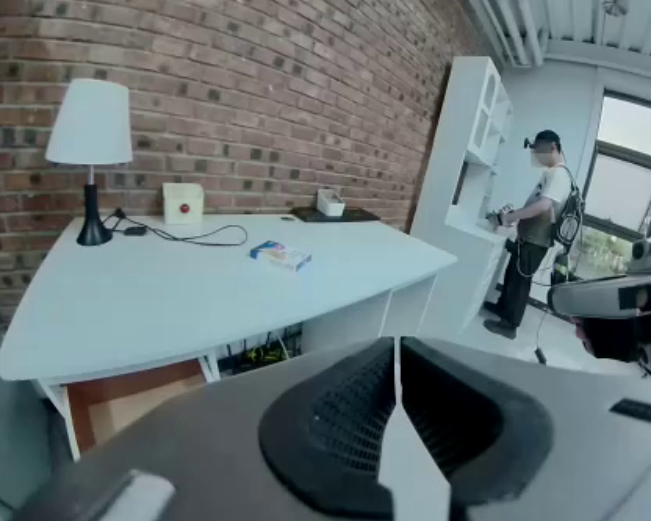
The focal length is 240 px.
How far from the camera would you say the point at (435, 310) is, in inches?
Approx. 61.1 inches
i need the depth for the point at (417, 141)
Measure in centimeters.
Approx. 134.0 centimeters
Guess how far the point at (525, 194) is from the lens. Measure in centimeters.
Approx. 178.4 centimeters
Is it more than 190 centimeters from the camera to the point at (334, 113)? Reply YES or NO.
NO
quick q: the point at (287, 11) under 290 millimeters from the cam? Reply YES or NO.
NO
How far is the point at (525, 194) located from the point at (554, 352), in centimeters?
Approx. 157.0 centimeters
